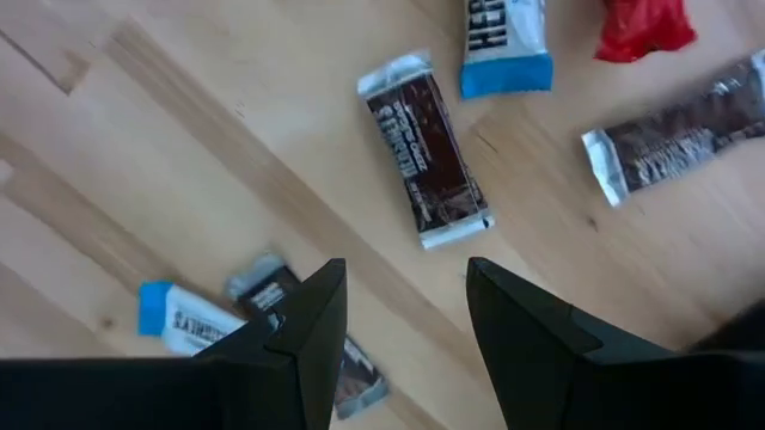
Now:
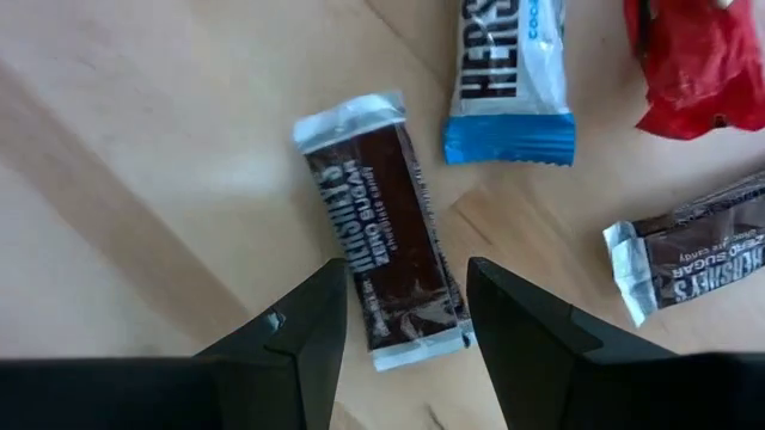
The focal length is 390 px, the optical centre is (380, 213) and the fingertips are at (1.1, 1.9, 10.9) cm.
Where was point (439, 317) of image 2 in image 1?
[465, 206]
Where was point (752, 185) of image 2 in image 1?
[695, 92]
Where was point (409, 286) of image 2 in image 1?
[442, 184]
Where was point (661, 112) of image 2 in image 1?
[609, 45]
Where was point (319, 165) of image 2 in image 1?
[376, 106]
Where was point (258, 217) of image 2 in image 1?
[337, 144]
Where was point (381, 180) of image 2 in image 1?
[418, 113]
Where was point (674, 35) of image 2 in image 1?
out of view
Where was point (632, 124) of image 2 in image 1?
[592, 56]
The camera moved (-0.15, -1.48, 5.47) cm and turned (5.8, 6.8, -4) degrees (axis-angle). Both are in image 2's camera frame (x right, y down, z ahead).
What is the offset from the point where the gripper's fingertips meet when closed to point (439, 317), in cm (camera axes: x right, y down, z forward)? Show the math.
Same point in image 1: (465, 206)
Lens distortion: small
With the camera's turn undone = (465, 206) rotated by (-5.8, -6.8, 4) degrees = (417, 250)
Disparity in y = 250 - 317 = -67 px
Pixels from centre = 250 - 213 = 37 px
Depth = (focal length * move down - pixels from centre * move ahead) / disparity = (390 * (-1.48) - 37 * 5.47) / (-67) = (-577.2 - 202.39) / (-67) = -779.59 / (-67) = 11.6 cm
Right of the camera = (x - centre x) * depth / focal length = (439 - 380) * 11.6 / 390 = 1.8 cm
Down from the camera = (y - centre y) * depth / focal length = (317 - 213) * 11.6 / 390 = 3.1 cm
Offset = (right, down, depth) - fingertips = (1.8, 3.1, 11.6) - (1.1, 1.9, 10.9) = (0.7, 1.2, 0.7) cm
Would the fingertips close on that exact spot? maybe
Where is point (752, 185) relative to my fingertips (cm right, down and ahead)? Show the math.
Same point in image 1: (695, 92)
Lens distortion: small
With the camera's turn undone = (695, 92) rotated by (-5.8, -6.8, 4) degrees = (625, 160)
Disparity in x = 625 - 752 = -127 px
Pixels from centre = 625 - 380 = 245 px
Depth = (focal length * move right - pixels from centre * move ahead) / disparity = (390 * (-0.15) - 245 * 5.47) / (-127) = (-58.5 - 1340.15) / (-127) = -1398.65 / (-127) = 11.0 cm
Right of the camera = (x - centre x) * depth / focal length = (752 - 380) * 11.0 / 390 = 10.5 cm
Down from the camera = (y - centre y) * depth / focal length = (185 - 213) * 11.0 / 390 = -0.8 cm
Offset = (right, down, depth) - fingertips = (10.5, -0.8, 11.0) - (1.1, 1.9, 10.9) = (9.4, -2.7, 0.1) cm
Would the fingertips close on that exact spot? no
